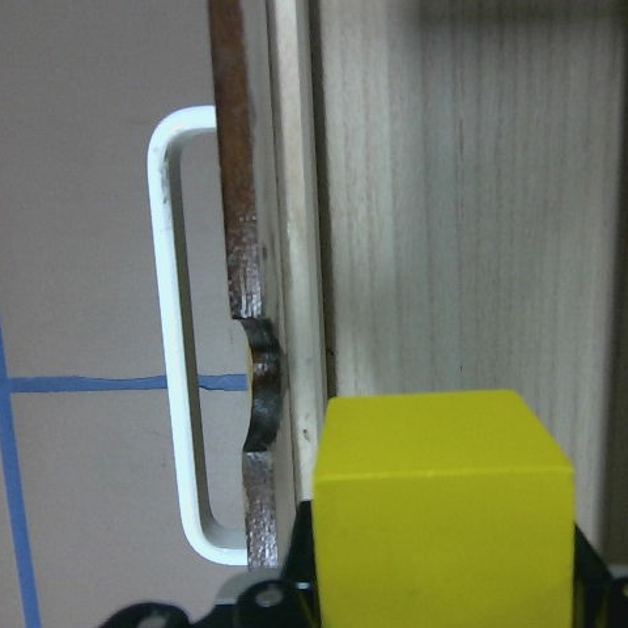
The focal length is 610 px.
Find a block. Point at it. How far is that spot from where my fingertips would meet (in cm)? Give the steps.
Where the fingertips would meet: pixel (431, 534), depth ≈ 16.0 cm
Block: pixel (442, 491), depth ≈ 11.2 cm
Ahead = object depth - fingertip depth = 11.2 - 16.0 = -4.8 cm
Right of the fingertips ≈ -0.2 cm
Down from the fingertips ≈ -2.5 cm
Distance = √(ahead² + right² + down²) = √((-4.8)² + (-0.2)² + (-2.5)²) = 5.4 cm
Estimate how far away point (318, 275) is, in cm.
22.5
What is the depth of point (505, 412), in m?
0.141
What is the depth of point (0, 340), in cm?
36.8
